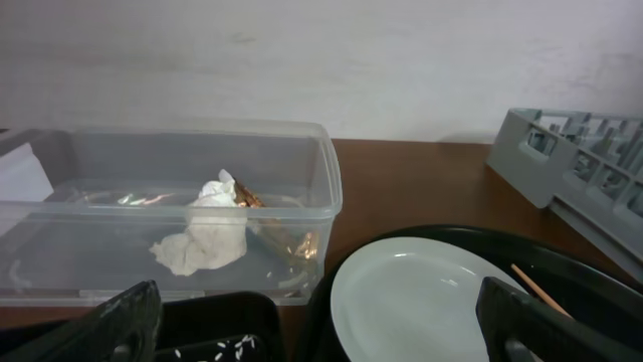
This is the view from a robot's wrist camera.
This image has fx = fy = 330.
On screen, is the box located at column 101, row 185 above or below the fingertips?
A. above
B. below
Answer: A
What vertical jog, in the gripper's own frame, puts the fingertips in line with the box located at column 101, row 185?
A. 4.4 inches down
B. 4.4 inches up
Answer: A
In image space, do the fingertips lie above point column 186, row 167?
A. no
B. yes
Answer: A
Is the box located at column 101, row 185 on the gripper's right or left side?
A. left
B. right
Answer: A
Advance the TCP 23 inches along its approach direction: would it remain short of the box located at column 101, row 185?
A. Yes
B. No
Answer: B
